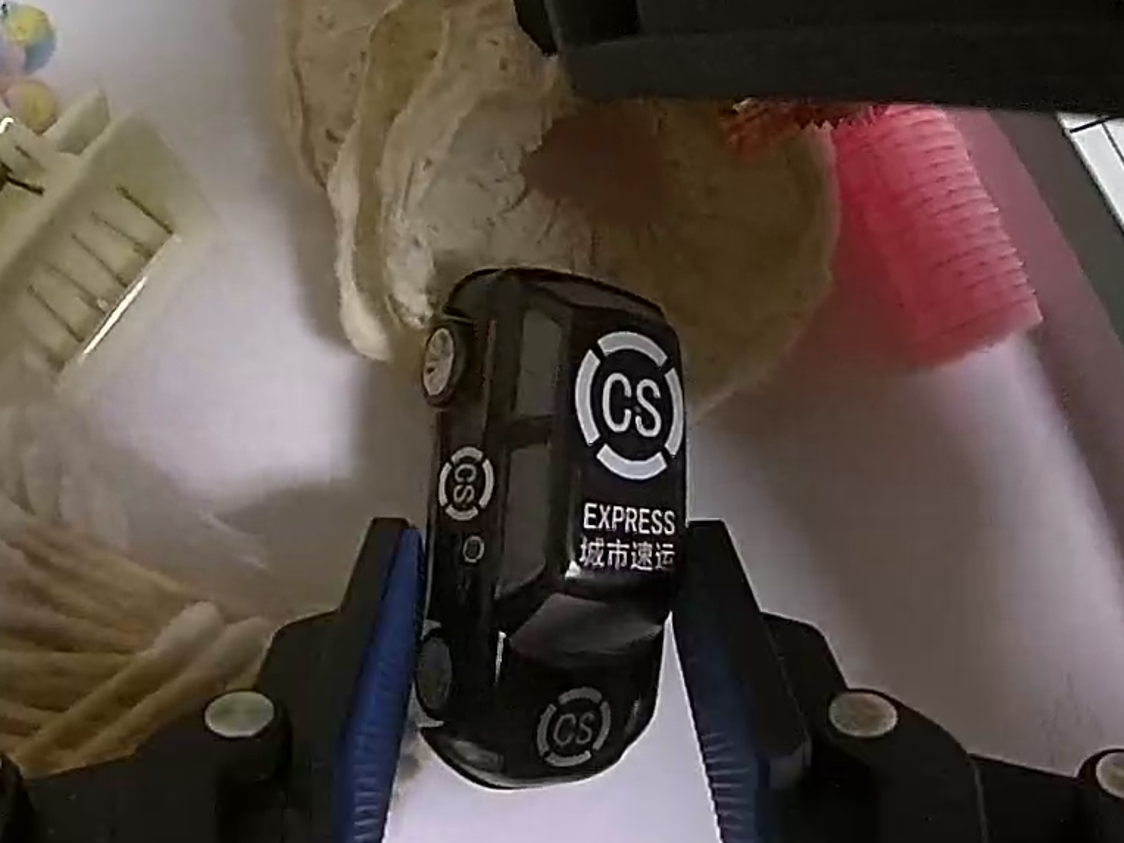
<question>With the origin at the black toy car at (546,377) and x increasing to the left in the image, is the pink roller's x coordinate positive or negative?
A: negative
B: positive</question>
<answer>A</answer>
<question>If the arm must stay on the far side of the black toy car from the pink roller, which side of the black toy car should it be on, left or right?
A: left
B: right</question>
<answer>A</answer>
